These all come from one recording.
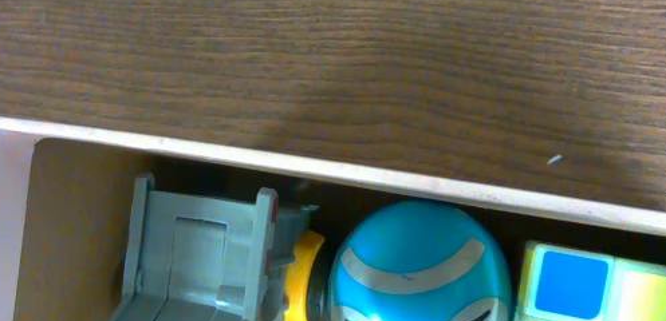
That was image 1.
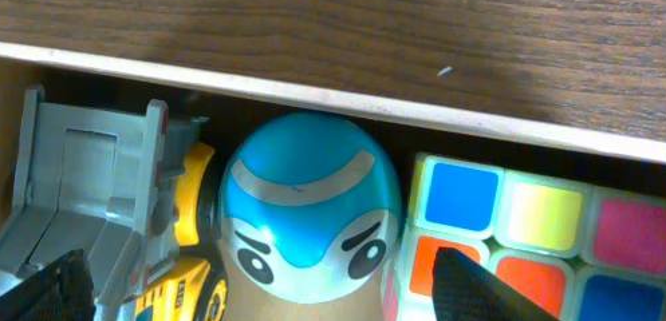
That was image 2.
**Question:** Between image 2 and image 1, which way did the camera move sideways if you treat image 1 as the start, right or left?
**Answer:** Right.

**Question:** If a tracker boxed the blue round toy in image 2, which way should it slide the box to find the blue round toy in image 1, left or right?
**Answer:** Right.

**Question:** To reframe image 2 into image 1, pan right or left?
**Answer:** Left.

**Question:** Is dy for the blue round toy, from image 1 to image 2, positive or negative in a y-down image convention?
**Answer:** Negative.

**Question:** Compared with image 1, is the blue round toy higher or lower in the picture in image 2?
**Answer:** Higher.

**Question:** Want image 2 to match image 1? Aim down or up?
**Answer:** Up.

